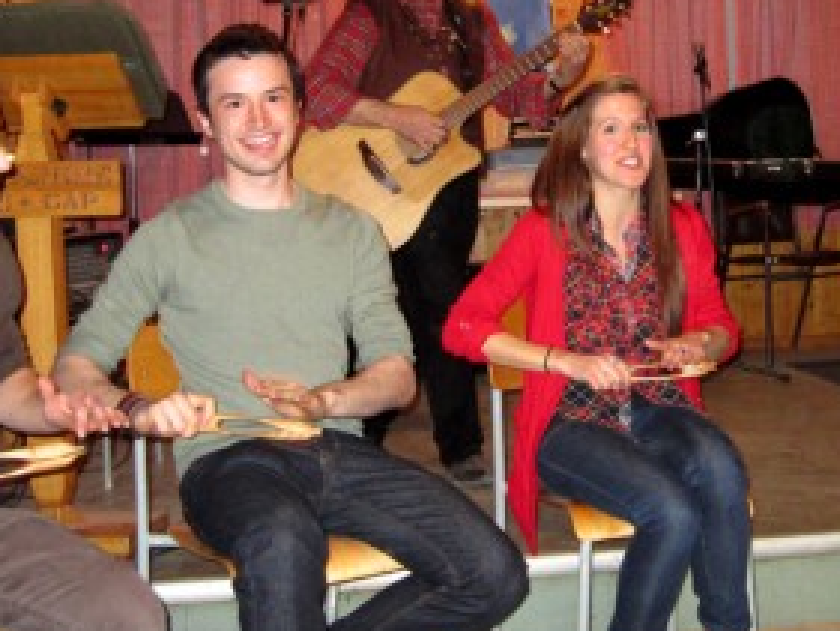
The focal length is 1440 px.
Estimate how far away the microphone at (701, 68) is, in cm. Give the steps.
Opposite edges: (697, 43), (704, 89)
Actual size across the view ≈ 22.0 cm
Size in pixels = √((704 − 697)² + (89 − 43)²) = 47 px
Depth = focal length × actual size ÷ size in pixels = 1440 × 22.0 ÷ 47 = 674.0 cm
